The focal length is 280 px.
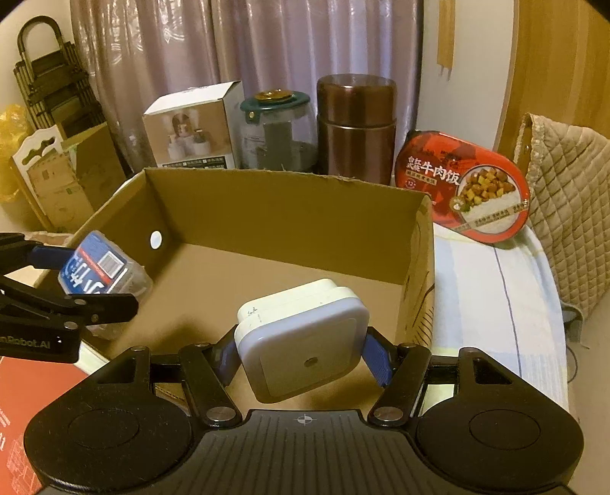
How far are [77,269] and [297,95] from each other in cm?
35.8

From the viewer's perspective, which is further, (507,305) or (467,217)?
(467,217)

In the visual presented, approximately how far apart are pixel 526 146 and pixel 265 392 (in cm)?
50.4

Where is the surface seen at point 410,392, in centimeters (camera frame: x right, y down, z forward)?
(2.8, 3.4, 6.6)

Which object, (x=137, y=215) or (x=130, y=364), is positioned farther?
(x=137, y=215)

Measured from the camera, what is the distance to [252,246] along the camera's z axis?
0.35m

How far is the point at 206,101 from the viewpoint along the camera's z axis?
0.33 m

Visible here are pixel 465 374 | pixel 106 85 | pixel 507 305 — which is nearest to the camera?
pixel 465 374

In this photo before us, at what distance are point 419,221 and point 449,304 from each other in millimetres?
134

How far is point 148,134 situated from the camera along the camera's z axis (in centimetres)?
35.5

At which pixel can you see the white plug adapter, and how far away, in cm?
(300,342), 10.4 cm

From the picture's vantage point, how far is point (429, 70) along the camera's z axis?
0.77 metres

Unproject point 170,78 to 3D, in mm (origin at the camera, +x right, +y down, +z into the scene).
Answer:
(-678, -945, 1112)

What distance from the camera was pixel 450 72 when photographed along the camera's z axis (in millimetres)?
564

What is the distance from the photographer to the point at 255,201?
0.966 feet

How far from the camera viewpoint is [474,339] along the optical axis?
0.865 ft

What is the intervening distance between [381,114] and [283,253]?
215 mm

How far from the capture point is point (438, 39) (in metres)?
0.55
